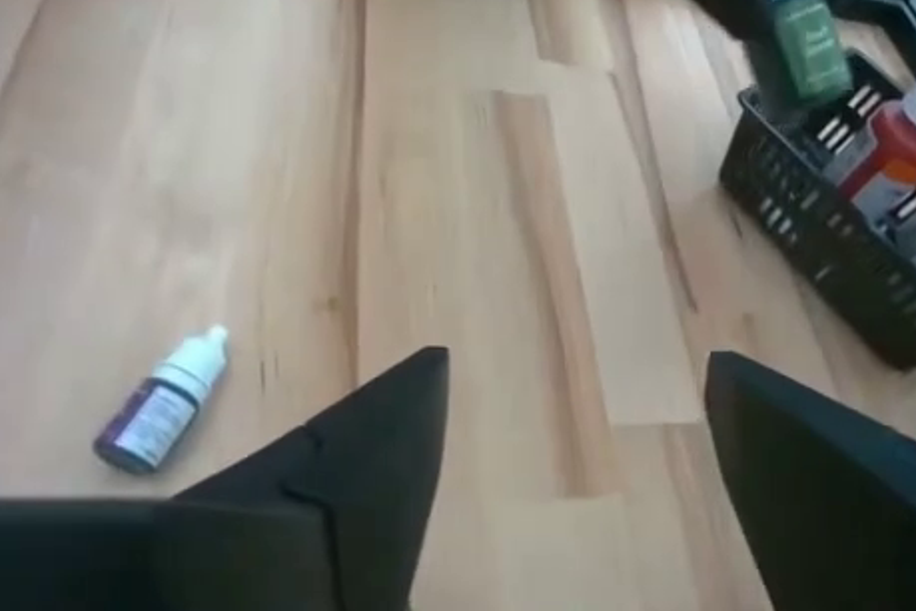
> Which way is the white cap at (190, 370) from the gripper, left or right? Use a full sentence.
To center on the white cap at (190, 370), the arm must translate left.
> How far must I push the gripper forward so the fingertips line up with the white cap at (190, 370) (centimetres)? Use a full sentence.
Moving straight along its axis, the tool tip reaches the level of the white cap at (190, 370) after 7.8 cm.
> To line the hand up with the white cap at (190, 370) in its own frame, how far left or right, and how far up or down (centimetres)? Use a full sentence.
The in-plane displacement from the gripper axis to the white cap at (190, 370) amounts to 11.5 cm left and 4.5 cm down.
